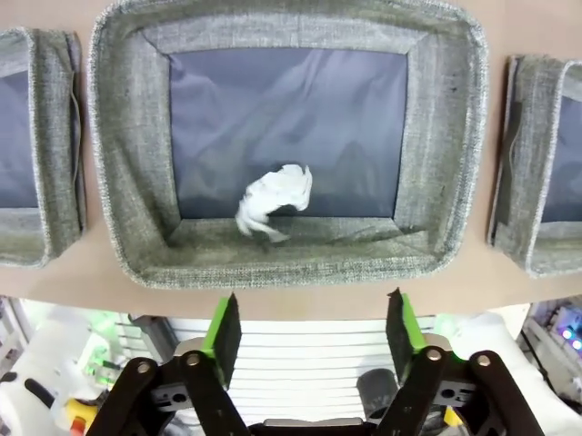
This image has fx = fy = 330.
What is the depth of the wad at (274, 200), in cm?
31.2
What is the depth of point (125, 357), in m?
0.537
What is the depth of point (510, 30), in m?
0.252
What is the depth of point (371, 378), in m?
0.579
